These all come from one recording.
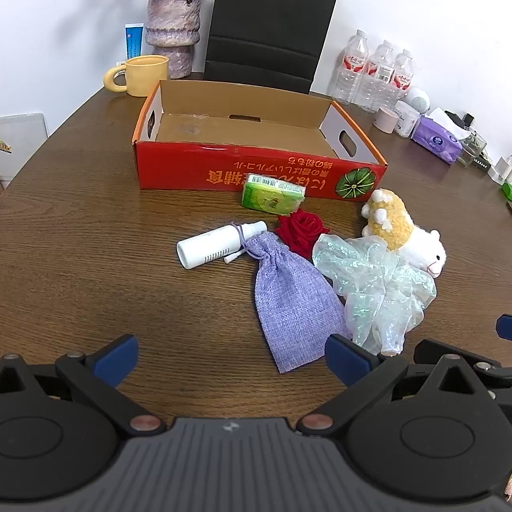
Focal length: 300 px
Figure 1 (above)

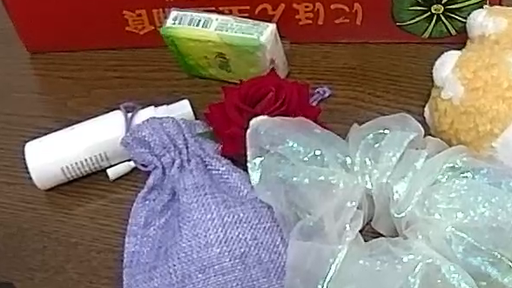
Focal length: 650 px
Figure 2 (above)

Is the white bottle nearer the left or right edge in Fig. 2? Left.
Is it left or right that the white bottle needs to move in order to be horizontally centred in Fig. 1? Left.
